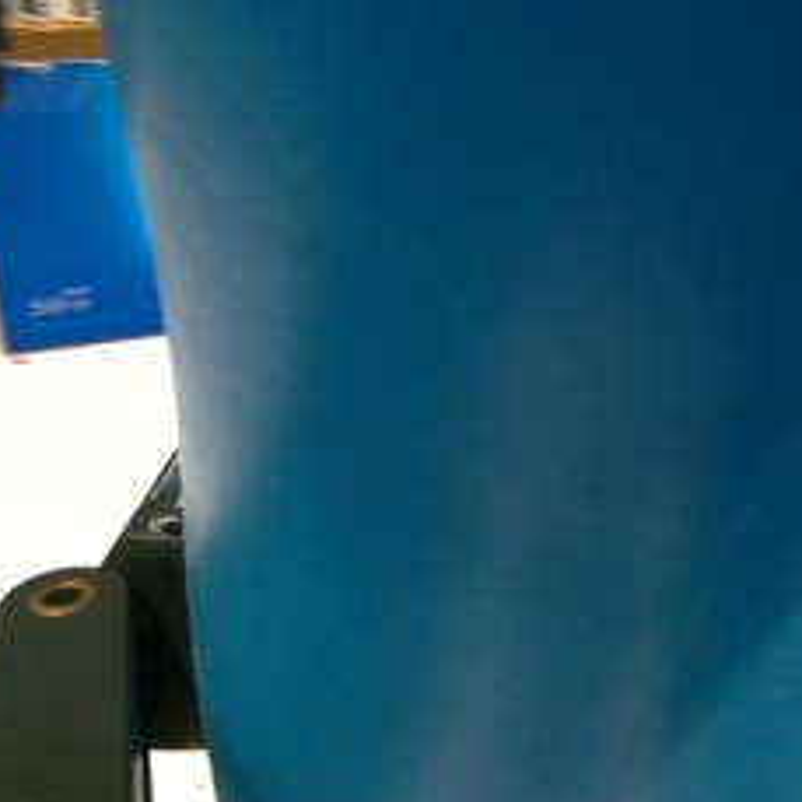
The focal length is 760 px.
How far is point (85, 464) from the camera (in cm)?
38.5
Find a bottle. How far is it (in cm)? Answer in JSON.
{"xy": [569, 383], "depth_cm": 4.3}
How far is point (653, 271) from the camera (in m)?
0.039
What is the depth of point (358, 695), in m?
0.060
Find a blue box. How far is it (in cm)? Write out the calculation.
Location: (57, 194)
Opposite edges: (22, 64), (84, 341)
Apparent size = √((84 − 22)² + (341 − 64)²) = 284 px
Actual size ≈ 15.4 cm
Depth = focal length × actual size ÷ apparent size = 760 × 15.4 ÷ 284 = 41.2 cm
